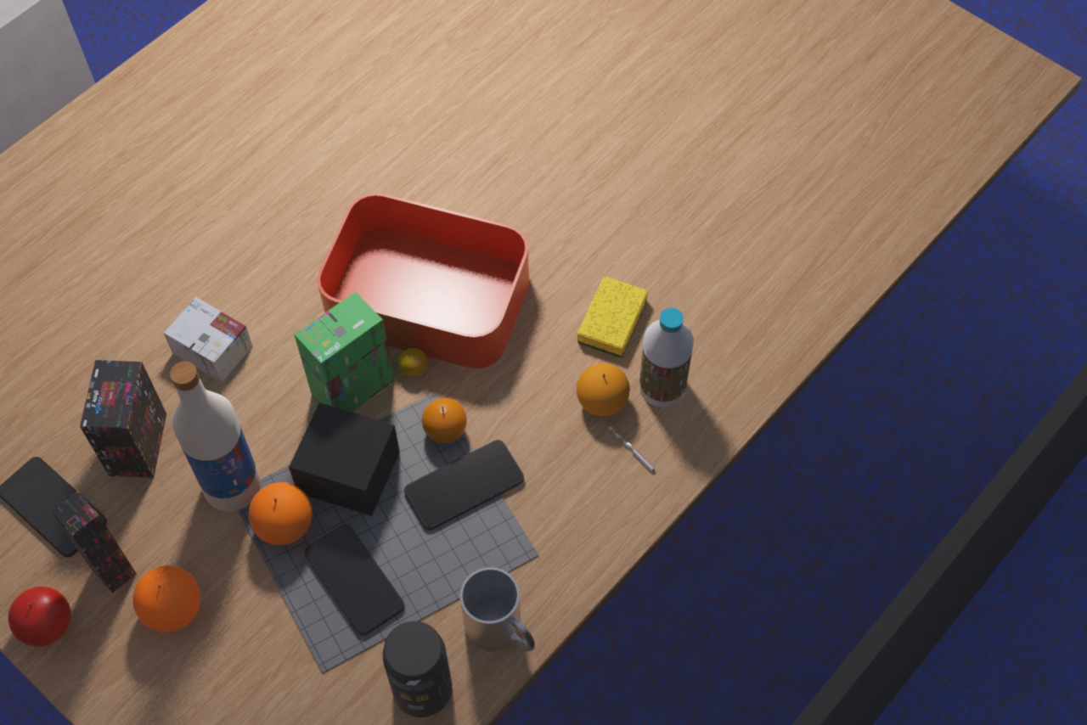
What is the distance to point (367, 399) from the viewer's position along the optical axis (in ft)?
6.637

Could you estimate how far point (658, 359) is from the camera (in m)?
1.914

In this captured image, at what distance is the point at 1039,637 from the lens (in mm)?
2629

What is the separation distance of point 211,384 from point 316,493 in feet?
0.785

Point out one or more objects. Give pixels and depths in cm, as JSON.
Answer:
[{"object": "box", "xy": [208, 339], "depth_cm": 201.1}, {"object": "ball", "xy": [413, 362], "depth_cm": 201.3}]

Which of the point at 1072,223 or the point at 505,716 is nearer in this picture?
the point at 505,716

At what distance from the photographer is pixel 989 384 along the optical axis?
2.887 metres

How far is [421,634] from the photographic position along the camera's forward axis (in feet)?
5.578

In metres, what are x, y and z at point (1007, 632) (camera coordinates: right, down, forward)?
(0.825, 0.481, 2.634)

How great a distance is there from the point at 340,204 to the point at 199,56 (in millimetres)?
376

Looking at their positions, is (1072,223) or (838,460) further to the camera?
(1072,223)

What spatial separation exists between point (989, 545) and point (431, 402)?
74.7 centimetres

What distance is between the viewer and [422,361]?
6.623 ft

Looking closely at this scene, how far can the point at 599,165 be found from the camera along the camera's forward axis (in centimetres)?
222.6

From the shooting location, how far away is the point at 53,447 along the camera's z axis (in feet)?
6.536

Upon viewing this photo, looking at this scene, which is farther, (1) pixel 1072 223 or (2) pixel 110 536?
(1) pixel 1072 223

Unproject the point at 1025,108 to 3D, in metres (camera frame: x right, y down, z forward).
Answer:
(0.741, -0.391, 2.278)

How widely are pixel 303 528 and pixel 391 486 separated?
13.8cm
